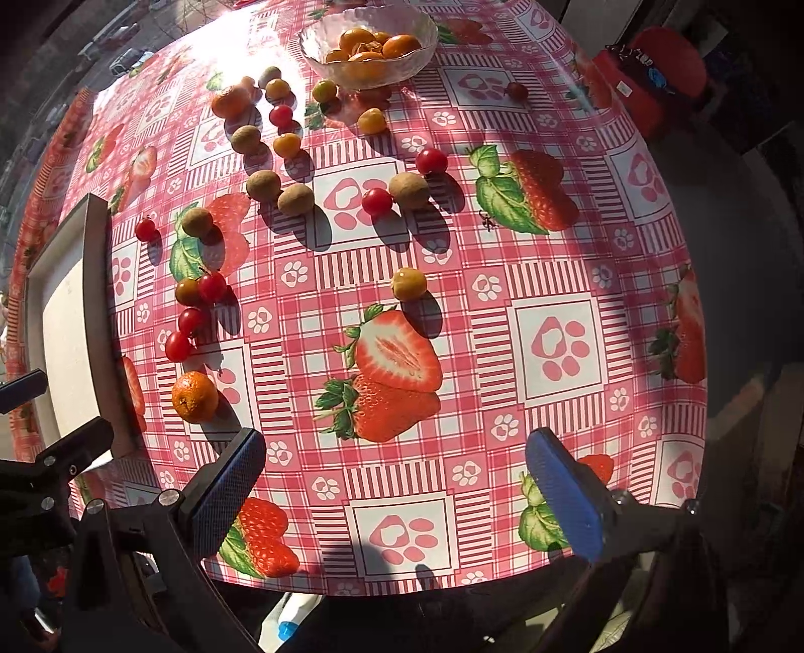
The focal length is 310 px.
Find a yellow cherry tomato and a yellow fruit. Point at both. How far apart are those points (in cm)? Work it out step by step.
Yellow cherry tomato: pixel (289, 143), depth ≈ 19.1 cm
Yellow fruit: pixel (408, 284), depth ≈ 18.2 cm
Offset across the image ≈ 14.7 cm
Depth offset = 19.1 - 18.2 = 0.9 cm
Straight-line distance = √(offset across the image² + depth offset²) = √(14.7² + 0.9²) = 14.7 cm
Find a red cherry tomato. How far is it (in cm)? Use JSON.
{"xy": [431, 161], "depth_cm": 18.4}
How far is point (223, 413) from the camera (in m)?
0.201
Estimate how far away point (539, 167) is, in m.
0.199
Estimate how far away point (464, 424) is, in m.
0.194
